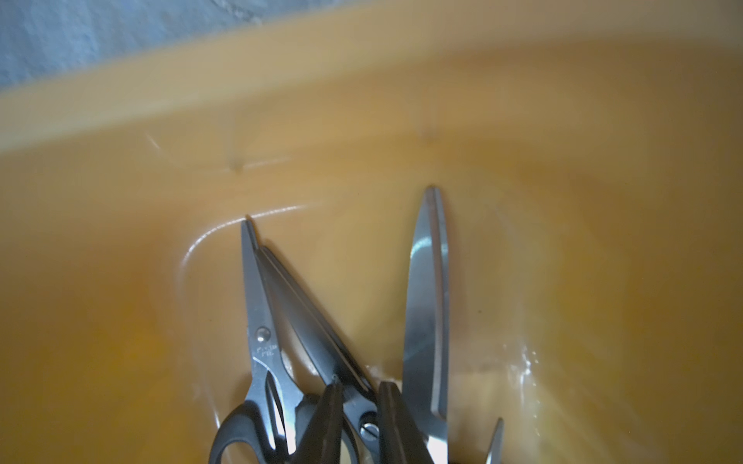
**Q: in the gripper frame, how should the end effector translate to align with the broad bright blade?**
Right by 2.1 centimeters and up by 3.1 centimeters

**What is the projected distance from the fingertips to the broad bright blade along the approach direction?**
0.8 centimeters

